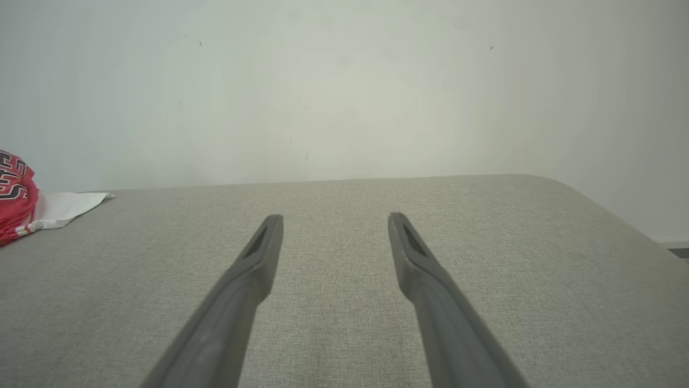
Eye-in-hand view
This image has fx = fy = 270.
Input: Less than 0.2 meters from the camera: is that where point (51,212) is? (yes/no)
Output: No.
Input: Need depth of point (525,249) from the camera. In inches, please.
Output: 10.8 inches.
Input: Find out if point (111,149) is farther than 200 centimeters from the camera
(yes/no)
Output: No.
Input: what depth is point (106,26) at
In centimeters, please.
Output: 51.9 centimeters.
